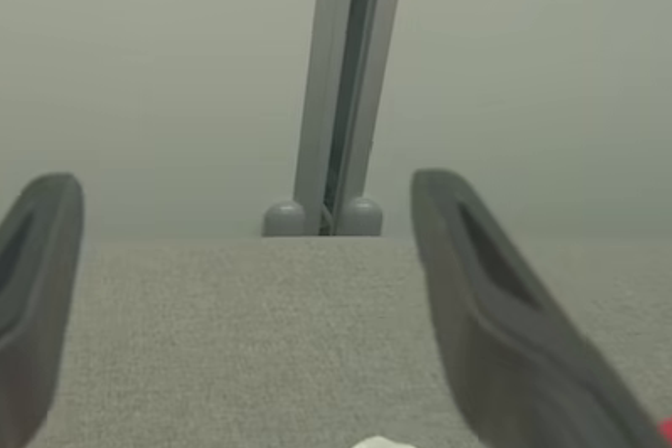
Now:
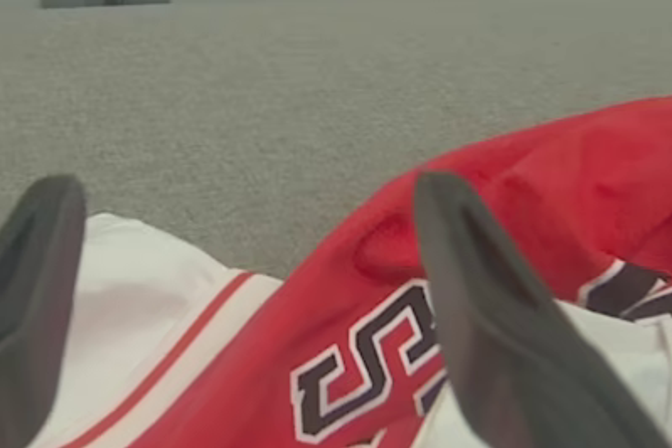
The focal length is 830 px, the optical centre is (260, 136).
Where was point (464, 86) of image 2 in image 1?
out of view
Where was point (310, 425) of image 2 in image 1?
out of view
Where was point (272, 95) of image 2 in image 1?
hidden
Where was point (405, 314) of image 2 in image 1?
out of view
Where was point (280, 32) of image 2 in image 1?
hidden
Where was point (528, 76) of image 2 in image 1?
out of view
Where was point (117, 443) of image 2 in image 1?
out of view
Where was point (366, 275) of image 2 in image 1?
out of view
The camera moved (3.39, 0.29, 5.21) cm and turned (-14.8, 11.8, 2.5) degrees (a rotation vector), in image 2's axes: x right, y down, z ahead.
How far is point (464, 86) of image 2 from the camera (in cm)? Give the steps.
Same point in image 1: out of view, so can't triangulate
Depth by eye ~ 41.9 cm
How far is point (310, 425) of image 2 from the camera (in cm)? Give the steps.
Same point in image 1: out of view, so can't triangulate
Depth by eye ~ 23.2 cm
